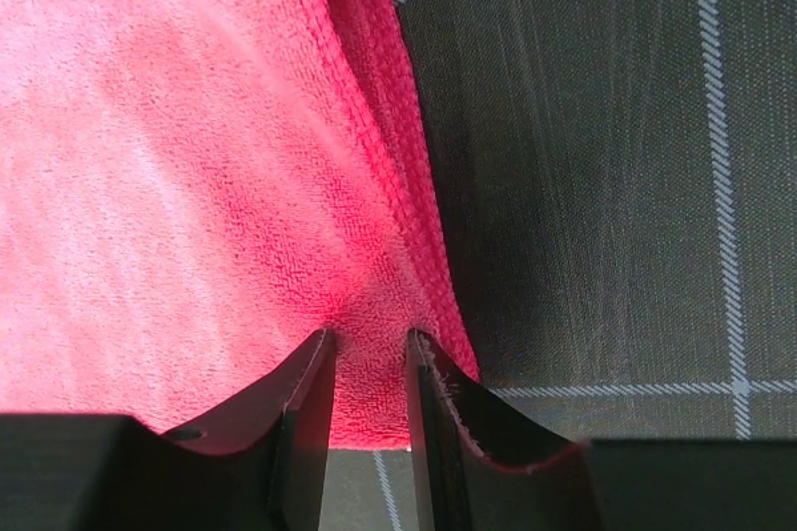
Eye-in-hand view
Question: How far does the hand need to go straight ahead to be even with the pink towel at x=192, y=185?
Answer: The pink towel at x=192, y=185 is 1.4 in ahead.

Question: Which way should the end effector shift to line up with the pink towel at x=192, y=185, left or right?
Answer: From what I can see, left.

